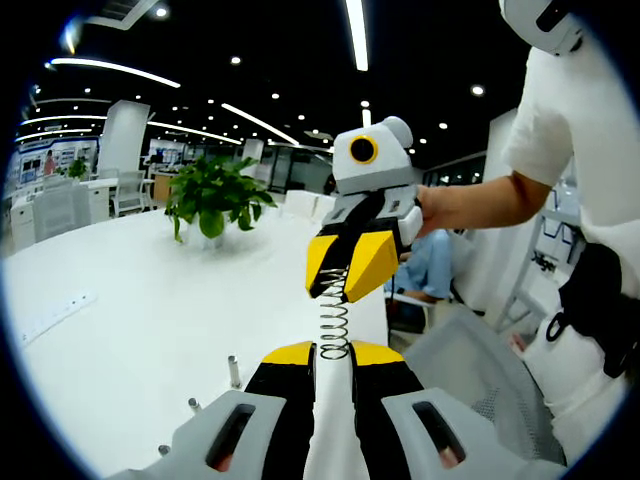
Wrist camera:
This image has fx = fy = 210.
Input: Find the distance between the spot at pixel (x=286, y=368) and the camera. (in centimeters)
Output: about 7.5 cm
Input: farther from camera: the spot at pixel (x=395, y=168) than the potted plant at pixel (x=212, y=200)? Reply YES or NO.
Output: NO
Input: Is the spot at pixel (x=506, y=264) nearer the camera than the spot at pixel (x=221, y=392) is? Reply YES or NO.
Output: NO
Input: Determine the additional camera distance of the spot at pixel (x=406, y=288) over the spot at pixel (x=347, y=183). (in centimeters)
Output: about 84.8 cm
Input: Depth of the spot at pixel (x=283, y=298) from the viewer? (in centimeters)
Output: about 46.7 cm
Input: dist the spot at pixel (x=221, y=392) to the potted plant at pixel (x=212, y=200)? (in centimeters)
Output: about 48.2 cm
